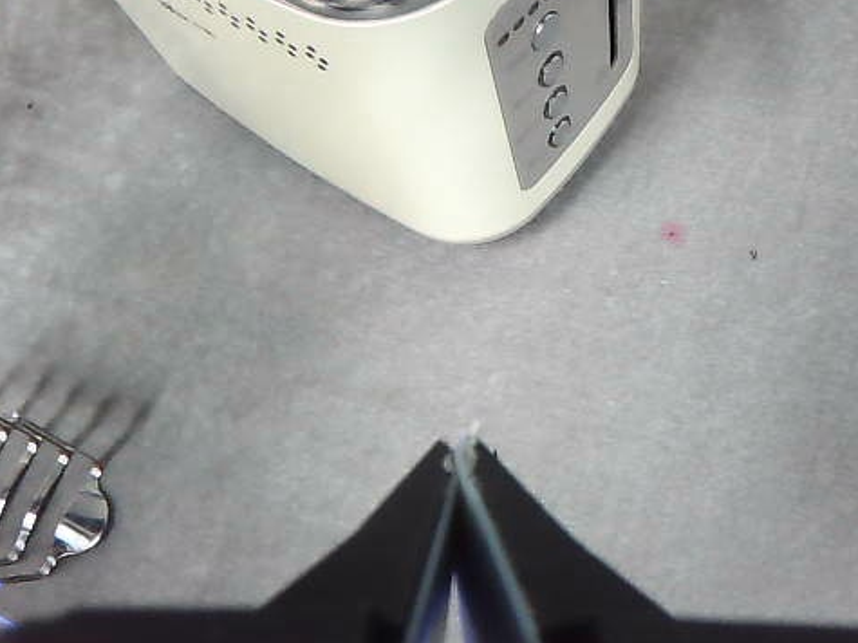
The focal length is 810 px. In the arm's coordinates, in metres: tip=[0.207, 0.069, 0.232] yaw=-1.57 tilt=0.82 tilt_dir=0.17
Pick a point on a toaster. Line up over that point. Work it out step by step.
Toaster: at (419, 31)
Going straight down, the gripper lands at: (562, 589)
Offset right in the picture ~ -0.027 m
Offset up in the picture ~ 0.145 m
Picture right, in the arm's axes = (cos(yaw), sin(yaw)) = (cos(-1.57), sin(-1.57)) = (0.001, -1.000)
Picture up, in the arm's axes = (-sin(yaw), cos(yaw)) = (1.000, 0.001)
Move = offset right * picture right + offset up * picture up = -0.027 * (0.001, -1.000) + 0.145 * (1.000, 0.001) = (0.145, 0.027) m
Goal = tip + move = (0.207, 0.069) + (0.145, 0.027) = (0.352, 0.096) m
Length of the move = sqrt(0.145**2 + 0.027**2) = 0.147 m
Lined up before the move (within 0.02 m)? 0.147 >= 0.02, so no
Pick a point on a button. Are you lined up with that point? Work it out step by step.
Button: at (544, 35)
Going straight down, the gripper lands at: (562, 589)
Offset right in the picture ~ 0.009 m (as if seen from straight overhead; perspective puts the point's pixel left of the landing spot)
Offset up in the picture ~ 0.172 m
Picture right, in the arm's axes = (cos(yaw), sin(yaw)) = (cos(-1.57), sin(-1.57)) = (0.001, -1.000)
Picture up, in the arm's axes = (-sin(yaw), cos(yaw)) = (1.000, 0.001)
Move = offset right * picture right + offset up * picture up = 0.009 * (0.001, -1.000) + 0.172 * (1.000, 0.001) = (0.172, -0.009) m
Goal = tip + move = (0.207, 0.069) + (0.172, -0.009) = (0.379, 0.060) m
Length of the move = sqrt(0.172**2 + (-0.009)**2) = 0.172 m
Lined up (within 0.02 m)? 0.172 >= 0.02, so no
